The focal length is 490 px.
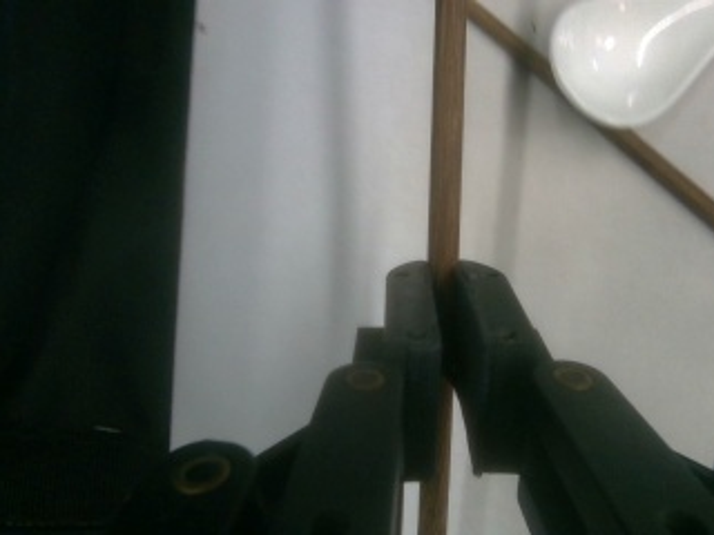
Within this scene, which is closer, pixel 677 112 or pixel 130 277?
pixel 677 112

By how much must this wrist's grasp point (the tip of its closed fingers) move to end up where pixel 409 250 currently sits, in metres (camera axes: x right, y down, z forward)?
(-0.001, -0.012, 0.047)

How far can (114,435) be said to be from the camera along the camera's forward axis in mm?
216

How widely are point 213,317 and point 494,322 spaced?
0.356 ft

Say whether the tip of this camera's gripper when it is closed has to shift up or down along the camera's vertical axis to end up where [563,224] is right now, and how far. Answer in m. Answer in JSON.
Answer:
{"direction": "up", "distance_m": 0.021}

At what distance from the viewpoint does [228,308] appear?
159 millimetres

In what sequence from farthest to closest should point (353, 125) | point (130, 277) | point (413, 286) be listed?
point (130, 277) > point (353, 125) > point (413, 286)

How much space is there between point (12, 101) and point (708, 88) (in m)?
0.24

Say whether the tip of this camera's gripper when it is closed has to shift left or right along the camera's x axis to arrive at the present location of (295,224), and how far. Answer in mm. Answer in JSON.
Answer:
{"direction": "left", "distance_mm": 38}

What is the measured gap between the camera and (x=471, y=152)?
15.8 centimetres

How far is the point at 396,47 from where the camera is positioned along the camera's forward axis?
156mm

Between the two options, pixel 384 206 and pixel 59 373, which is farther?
pixel 59 373

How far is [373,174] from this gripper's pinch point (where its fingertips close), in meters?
0.06

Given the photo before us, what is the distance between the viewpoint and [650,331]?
0.16m

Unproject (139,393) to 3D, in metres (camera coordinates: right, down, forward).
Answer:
(-0.089, 0.052, 0.209)

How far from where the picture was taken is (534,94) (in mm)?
157

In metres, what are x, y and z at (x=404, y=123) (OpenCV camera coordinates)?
(0.016, -0.047, 0.157)

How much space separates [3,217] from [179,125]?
80mm

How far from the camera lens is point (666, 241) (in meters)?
0.16

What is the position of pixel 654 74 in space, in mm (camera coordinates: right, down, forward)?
(94, -61, 145)

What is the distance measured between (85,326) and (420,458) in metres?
0.17

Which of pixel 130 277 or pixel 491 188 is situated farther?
pixel 130 277

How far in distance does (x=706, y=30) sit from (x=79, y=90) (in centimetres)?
21.2

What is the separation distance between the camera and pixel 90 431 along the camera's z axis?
0.22 meters

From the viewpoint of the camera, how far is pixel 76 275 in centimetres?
19.6

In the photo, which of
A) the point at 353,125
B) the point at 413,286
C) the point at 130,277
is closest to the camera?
the point at 413,286

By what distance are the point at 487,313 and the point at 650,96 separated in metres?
0.12
